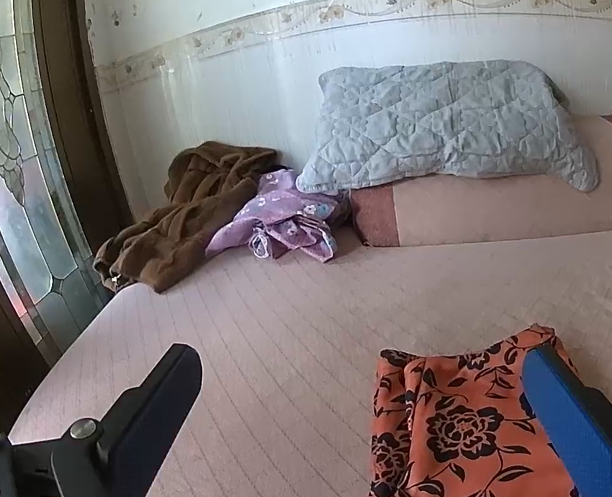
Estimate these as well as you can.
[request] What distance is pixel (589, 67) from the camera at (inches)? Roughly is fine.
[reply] 30
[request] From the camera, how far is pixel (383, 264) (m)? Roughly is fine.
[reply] 0.74
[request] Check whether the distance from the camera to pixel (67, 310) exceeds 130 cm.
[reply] No.
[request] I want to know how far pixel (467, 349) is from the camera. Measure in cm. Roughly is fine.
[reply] 49
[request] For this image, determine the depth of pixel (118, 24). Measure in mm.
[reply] 1053
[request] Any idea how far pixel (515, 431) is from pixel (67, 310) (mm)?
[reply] 1175
